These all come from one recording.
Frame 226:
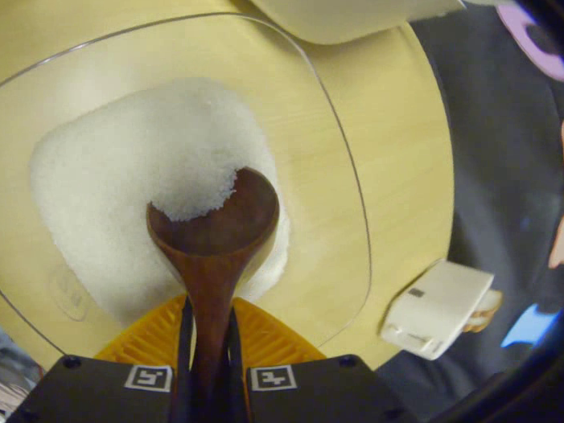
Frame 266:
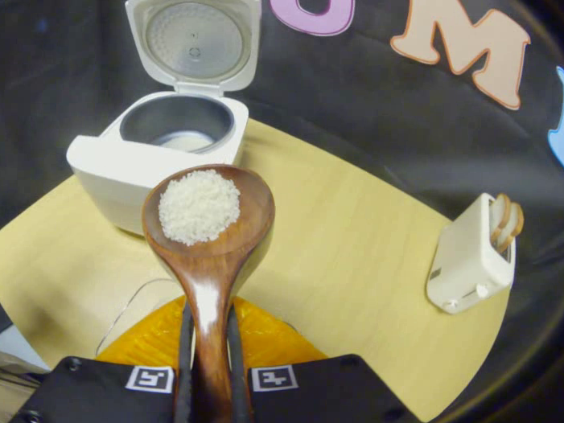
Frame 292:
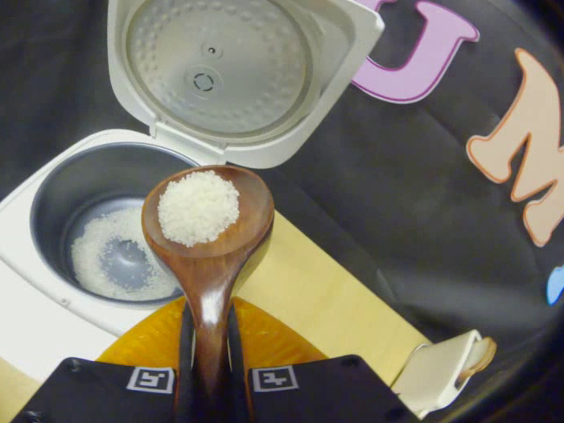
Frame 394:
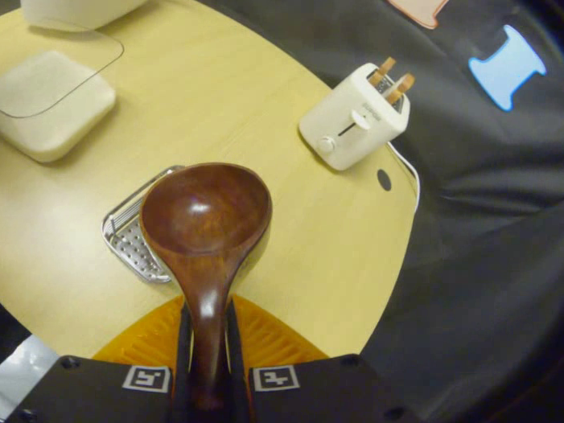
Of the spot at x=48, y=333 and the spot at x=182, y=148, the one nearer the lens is the spot at x=48, y=333.
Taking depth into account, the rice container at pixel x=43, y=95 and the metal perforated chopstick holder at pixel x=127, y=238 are 26.0 centimeters apart.
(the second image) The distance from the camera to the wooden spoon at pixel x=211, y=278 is 11.5 centimeters.
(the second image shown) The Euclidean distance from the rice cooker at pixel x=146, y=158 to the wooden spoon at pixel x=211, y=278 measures 22.6 centimeters.
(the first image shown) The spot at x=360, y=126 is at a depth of 28.4 centimeters.
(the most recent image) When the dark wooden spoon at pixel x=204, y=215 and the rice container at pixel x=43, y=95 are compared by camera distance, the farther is the rice container.
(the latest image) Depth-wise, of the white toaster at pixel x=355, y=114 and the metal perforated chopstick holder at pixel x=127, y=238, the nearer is the metal perforated chopstick holder.
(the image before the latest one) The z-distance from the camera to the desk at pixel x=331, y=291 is 44.9 centimeters.
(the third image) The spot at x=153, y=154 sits 26.9 centimeters from the camera.
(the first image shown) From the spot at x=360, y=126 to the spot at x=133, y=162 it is 24.9 centimeters.
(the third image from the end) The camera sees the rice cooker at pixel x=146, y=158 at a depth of 26.9 centimeters.
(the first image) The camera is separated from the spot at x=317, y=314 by 32.1 centimeters.
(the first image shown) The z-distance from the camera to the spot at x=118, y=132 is 13.8 centimeters.
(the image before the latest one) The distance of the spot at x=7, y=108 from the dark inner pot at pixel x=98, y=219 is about 39.1 centimeters.
